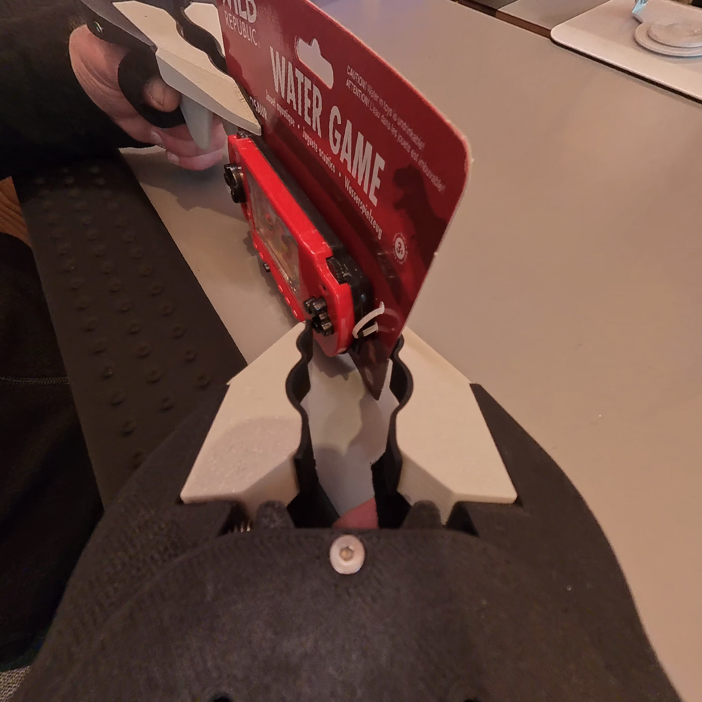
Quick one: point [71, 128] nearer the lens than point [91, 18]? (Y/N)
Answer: N
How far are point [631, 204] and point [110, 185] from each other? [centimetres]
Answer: 45.1
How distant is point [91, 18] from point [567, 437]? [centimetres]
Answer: 36.2
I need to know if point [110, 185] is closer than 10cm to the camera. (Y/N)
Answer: N
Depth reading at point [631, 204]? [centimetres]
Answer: 24.1
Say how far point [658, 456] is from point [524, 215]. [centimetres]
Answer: 19.1
